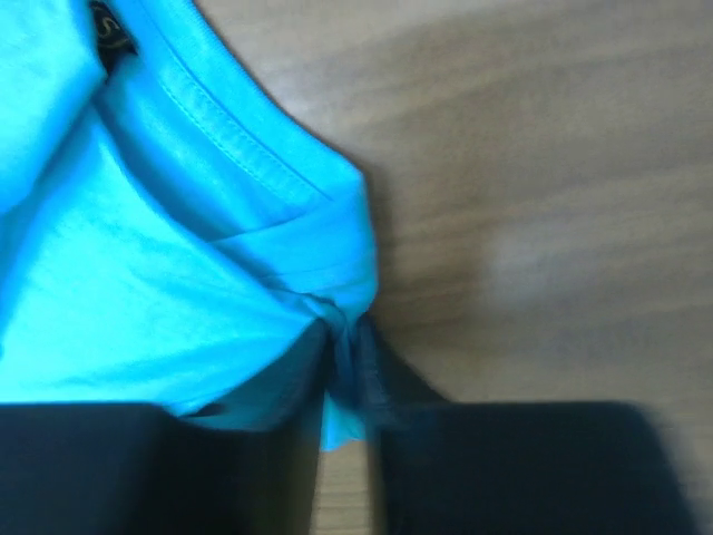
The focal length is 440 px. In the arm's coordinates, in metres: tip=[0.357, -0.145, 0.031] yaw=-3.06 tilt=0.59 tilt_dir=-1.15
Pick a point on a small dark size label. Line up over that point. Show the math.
Small dark size label: pixel (115, 44)
Spot straight below the gripper: (343, 327)
Offset right in the image ~ -0.065 m
Offset up in the image ~ 0.089 m
Image right, in the arm's axes = (cos(yaw), sin(yaw)) = (cos(-3.06), sin(-3.06)) = (-0.997, -0.082)
Image up, in the arm's axes = (-sin(yaw), cos(yaw)) = (0.082, -0.997)
Move = offset right * image right + offset up * image up = -0.065 * (-0.997, -0.082) + 0.089 * (0.082, -0.997) = (0.072, -0.083) m
New position = tip + move = (0.357, -0.145) + (0.072, -0.083) = (0.429, -0.228) m
Length of the move = sqrt(0.072**2 + (-0.083)**2) = 0.110 m
Already lined up (within 0.02 m)? 0.110 >= 0.02, so no
